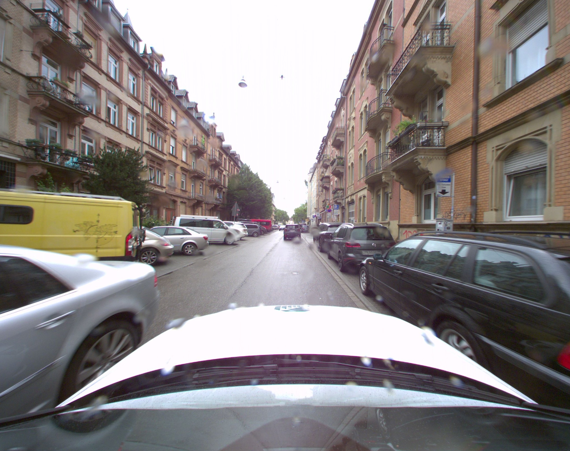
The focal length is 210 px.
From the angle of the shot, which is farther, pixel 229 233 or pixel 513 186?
pixel 229 233

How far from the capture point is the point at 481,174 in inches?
251

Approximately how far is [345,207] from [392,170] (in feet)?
42.1

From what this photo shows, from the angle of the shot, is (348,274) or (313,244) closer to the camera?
(348,274)

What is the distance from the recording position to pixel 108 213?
4.97 meters

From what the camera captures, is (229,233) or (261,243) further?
(261,243)

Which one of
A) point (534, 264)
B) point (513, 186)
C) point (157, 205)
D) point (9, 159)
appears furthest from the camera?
point (157, 205)

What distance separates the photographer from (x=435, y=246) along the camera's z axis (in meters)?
2.91

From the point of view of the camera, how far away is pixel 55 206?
14.8 ft

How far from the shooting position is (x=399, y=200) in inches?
435

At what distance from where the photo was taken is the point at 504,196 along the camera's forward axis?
592cm

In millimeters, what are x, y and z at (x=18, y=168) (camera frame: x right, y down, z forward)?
(-14077, -2868, 11114)

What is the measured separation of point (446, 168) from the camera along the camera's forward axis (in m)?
7.58

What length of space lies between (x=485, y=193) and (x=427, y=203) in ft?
10.8

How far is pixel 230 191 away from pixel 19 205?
39.2 metres

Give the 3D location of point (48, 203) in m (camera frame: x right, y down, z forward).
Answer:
(-5.03, -0.44, 4.46)

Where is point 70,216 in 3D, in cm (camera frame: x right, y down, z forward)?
(-475, -17, 462)

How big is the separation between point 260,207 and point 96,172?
29.0 m

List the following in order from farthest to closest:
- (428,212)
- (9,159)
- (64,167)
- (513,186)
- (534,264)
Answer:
(64,167), (9,159), (428,212), (513,186), (534,264)

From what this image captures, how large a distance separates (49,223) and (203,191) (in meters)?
31.6

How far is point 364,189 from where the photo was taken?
54.7ft

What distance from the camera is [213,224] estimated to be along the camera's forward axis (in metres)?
15.7

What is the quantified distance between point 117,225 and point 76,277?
4036 mm
